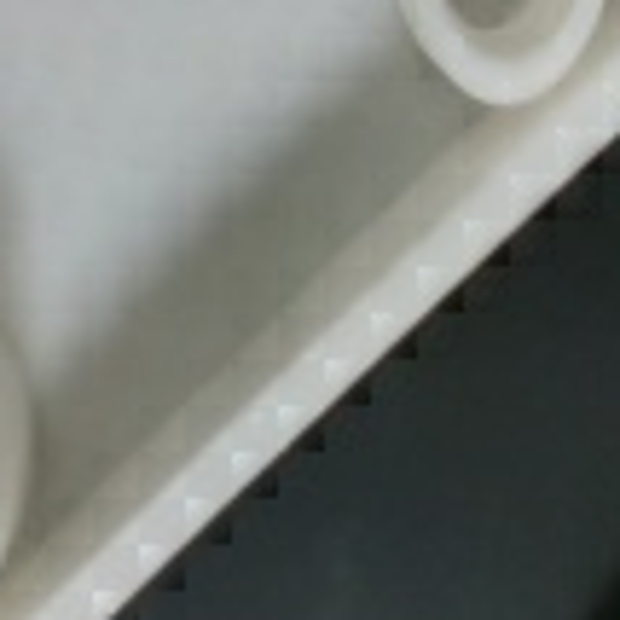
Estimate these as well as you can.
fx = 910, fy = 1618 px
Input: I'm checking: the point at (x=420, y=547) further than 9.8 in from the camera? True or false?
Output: false
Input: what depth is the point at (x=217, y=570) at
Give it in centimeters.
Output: Roughly 18.6 cm from the viewpoint.
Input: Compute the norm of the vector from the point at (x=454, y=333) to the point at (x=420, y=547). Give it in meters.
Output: Looks like 0.026 m.
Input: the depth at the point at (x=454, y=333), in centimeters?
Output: 18.1 cm or so.
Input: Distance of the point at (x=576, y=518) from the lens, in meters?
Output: Close to 0.188 m.
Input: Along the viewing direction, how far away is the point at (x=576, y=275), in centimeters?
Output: Somewhere near 18.1 cm.
